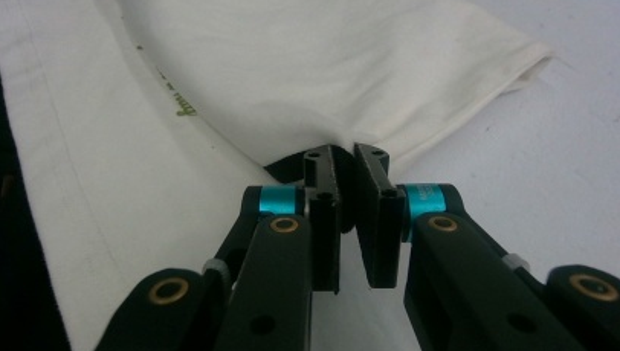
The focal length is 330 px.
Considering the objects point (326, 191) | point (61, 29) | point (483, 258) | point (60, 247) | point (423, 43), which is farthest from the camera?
point (61, 29)

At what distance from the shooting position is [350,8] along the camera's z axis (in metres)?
0.188

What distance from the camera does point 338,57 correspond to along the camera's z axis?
165 millimetres

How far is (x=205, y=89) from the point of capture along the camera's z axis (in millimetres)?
148

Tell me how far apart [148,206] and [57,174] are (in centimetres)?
4.5

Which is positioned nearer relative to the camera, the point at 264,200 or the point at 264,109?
the point at 264,200

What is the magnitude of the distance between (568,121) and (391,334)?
0.416 ft

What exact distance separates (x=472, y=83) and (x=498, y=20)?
0.190 ft

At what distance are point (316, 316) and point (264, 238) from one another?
0.049 metres

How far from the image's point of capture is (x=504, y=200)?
12.5 cm

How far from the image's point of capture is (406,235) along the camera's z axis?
8.2 cm

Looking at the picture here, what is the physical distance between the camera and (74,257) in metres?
0.115

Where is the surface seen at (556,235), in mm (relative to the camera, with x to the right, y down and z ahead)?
(87, 21, 117)

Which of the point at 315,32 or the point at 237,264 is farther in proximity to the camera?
the point at 315,32

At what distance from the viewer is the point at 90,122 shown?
5.87 inches

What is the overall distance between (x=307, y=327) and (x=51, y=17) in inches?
9.65

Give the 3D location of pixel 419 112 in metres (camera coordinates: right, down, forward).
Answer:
(0.046, -0.027, 0.139)

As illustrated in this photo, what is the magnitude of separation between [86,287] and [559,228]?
0.165 meters

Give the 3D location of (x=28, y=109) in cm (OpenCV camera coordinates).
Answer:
(-13.3, -3.1, 15.5)

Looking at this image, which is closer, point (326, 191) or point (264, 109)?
point (326, 191)

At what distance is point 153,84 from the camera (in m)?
0.162

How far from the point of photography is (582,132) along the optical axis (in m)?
0.145

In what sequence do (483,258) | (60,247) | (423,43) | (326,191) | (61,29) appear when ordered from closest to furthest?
(483,258) → (326,191) → (60,247) → (423,43) → (61,29)
